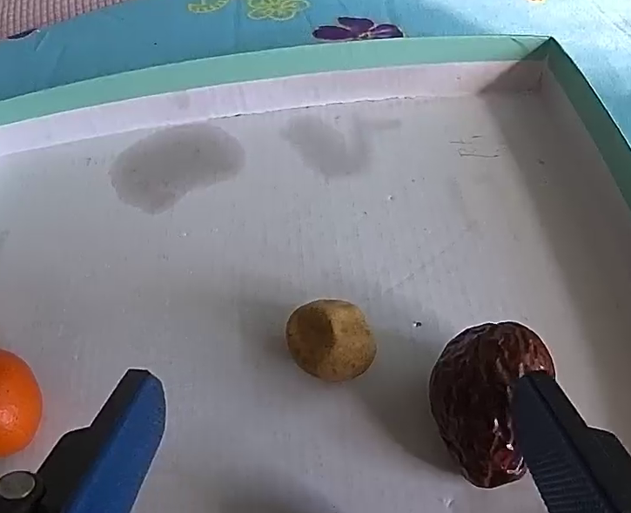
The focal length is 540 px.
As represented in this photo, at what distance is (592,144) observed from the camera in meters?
0.196

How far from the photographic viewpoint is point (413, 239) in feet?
0.632

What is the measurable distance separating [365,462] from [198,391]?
0.188ft

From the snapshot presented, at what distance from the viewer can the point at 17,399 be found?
14.3 cm

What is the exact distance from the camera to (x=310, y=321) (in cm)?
15.4

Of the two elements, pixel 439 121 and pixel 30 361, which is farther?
pixel 439 121

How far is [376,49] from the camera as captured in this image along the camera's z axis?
0.721 feet

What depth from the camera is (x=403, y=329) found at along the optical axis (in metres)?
0.173

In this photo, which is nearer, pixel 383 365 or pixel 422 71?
pixel 383 365

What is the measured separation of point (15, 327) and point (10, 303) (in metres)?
0.012

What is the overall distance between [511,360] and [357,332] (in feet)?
0.146

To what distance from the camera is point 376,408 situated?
158mm

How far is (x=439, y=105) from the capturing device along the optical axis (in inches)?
9.22

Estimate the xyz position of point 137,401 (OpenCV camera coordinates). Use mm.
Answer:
(-34, 28, 96)

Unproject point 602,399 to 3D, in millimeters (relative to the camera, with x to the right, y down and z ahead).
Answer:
(93, 47, 151)

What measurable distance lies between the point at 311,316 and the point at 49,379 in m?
0.098

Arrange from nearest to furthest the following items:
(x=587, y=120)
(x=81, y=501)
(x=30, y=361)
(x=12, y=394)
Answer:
(x=81, y=501)
(x=12, y=394)
(x=30, y=361)
(x=587, y=120)
